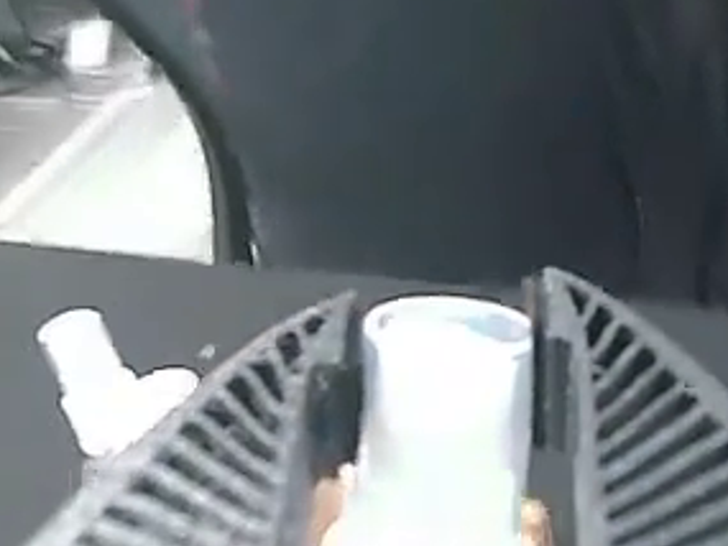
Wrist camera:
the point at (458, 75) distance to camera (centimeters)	64
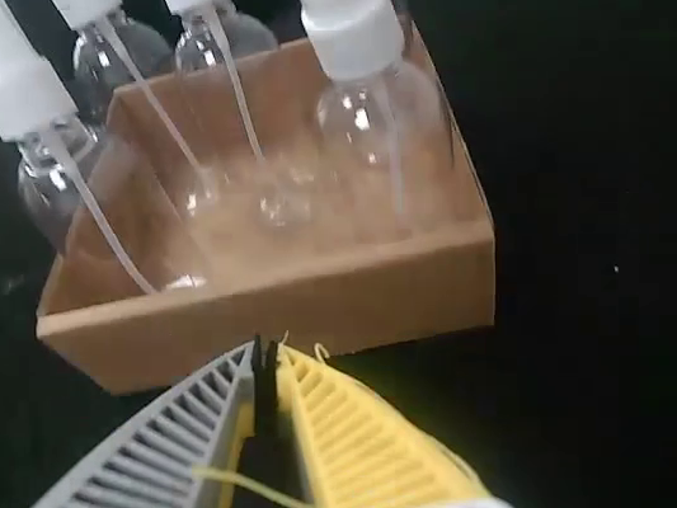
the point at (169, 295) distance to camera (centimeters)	20
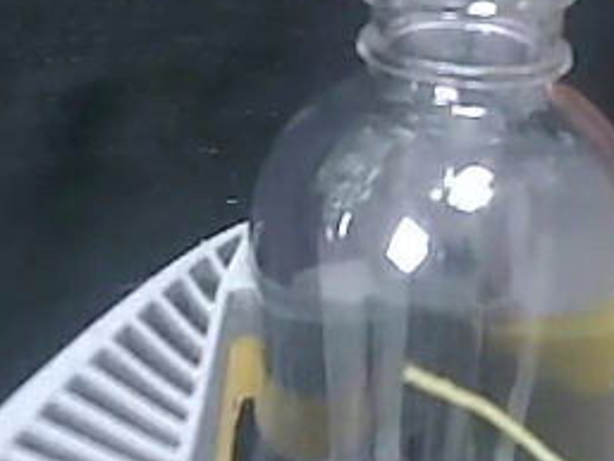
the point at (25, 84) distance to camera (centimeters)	18
